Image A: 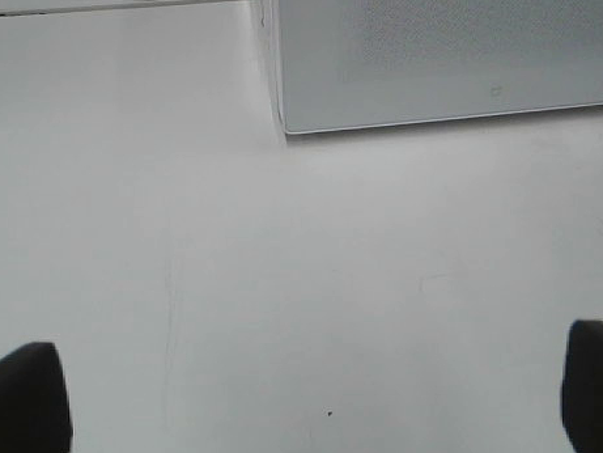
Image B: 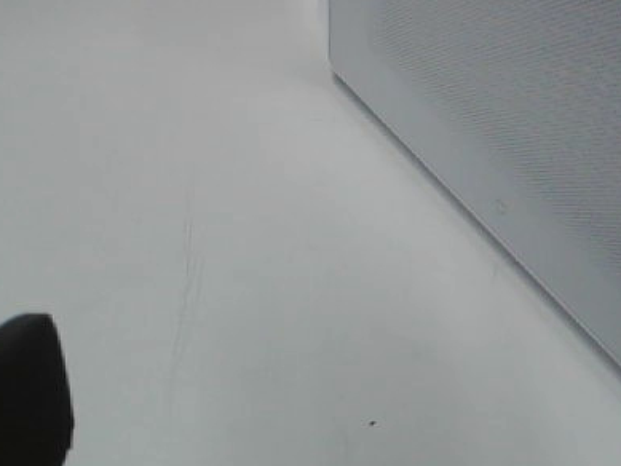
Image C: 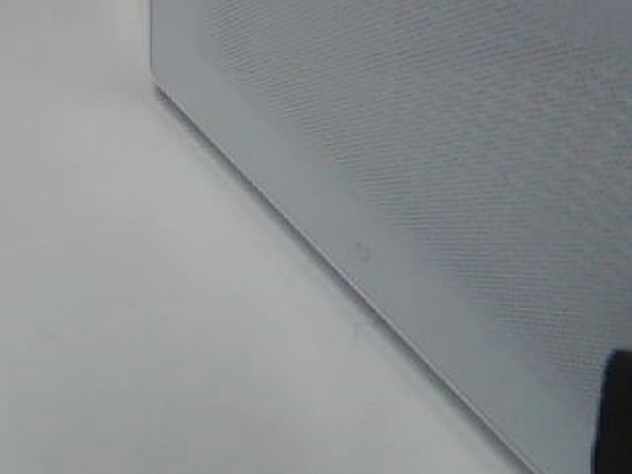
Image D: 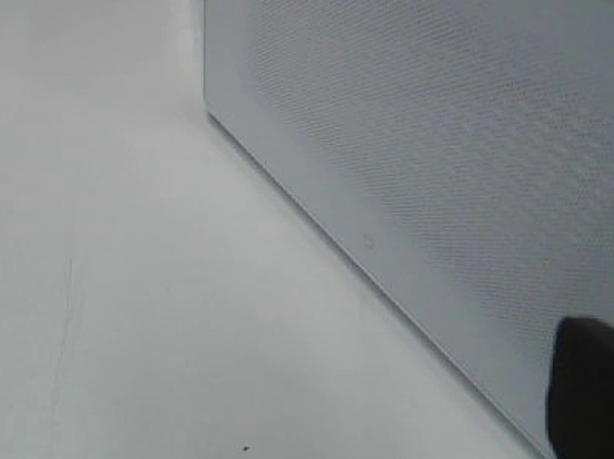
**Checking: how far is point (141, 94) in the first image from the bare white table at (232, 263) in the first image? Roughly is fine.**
About 9 inches.

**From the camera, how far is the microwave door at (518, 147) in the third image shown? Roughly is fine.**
About 13 inches.

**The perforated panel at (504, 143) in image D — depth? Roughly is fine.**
About 12 inches.

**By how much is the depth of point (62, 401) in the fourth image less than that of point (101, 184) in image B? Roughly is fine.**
4 inches.

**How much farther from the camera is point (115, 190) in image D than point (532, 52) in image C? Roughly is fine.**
7 inches.

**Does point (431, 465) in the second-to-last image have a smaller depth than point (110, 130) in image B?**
Yes.

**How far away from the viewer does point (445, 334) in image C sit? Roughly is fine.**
About 17 inches.

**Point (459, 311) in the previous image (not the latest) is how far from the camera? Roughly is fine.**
About 16 inches.

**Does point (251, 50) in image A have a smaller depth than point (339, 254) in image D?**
No.

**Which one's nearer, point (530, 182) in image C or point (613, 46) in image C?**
Point (613, 46) in image C.

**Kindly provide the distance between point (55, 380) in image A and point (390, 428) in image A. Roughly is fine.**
About 11 inches.

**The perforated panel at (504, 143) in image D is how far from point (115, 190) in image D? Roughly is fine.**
About 10 inches.

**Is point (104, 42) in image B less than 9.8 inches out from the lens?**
No.

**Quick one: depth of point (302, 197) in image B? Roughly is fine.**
About 19 inches.

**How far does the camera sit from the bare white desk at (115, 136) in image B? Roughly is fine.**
About 20 inches.

